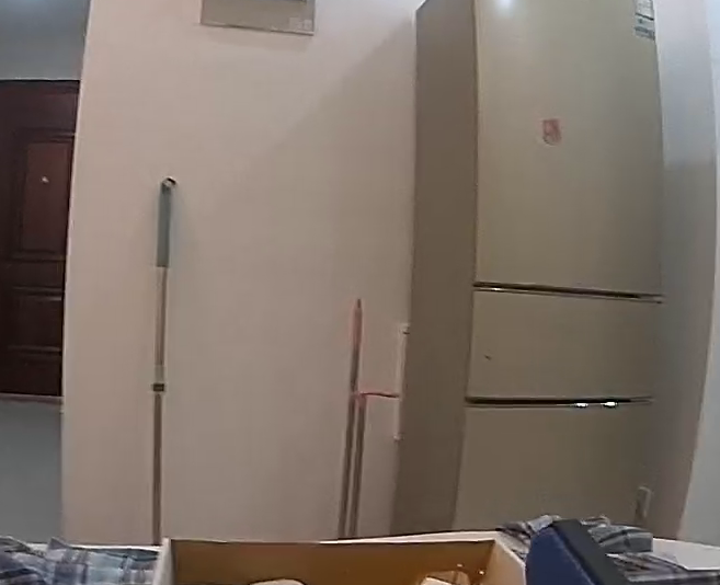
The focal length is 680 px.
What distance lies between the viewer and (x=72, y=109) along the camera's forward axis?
160.81 inches

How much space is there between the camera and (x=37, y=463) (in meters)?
2.811

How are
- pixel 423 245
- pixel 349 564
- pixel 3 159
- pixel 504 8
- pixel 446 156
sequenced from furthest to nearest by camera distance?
1. pixel 3 159
2. pixel 423 245
3. pixel 446 156
4. pixel 504 8
5. pixel 349 564

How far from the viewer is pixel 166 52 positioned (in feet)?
5.735

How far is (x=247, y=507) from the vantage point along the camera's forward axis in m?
1.808

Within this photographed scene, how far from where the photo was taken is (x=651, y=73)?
60.62 inches

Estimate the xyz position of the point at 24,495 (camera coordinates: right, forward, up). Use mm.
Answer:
(-1345, 2403, -828)

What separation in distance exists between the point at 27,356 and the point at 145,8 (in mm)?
3077

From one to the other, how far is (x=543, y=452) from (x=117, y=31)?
157.4 cm

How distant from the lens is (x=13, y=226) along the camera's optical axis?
402.3 centimetres

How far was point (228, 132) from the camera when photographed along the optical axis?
5.894 ft

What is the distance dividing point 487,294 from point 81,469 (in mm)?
1174

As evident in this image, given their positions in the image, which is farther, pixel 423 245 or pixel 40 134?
pixel 40 134

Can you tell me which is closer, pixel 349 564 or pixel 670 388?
pixel 349 564

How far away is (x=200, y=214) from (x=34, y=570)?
1454mm

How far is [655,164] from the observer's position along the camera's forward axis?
5.073ft

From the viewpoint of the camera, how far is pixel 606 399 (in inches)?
60.63

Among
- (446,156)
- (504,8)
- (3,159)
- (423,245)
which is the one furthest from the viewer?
(3,159)

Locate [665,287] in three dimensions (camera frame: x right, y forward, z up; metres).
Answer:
(0.930, 1.891, 0.024)

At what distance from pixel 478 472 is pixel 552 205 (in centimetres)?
62.1

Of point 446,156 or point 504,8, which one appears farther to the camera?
point 446,156

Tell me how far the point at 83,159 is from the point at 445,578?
1.603m

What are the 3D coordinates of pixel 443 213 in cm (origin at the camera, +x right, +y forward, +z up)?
(20.9, 166.3, 19.7)
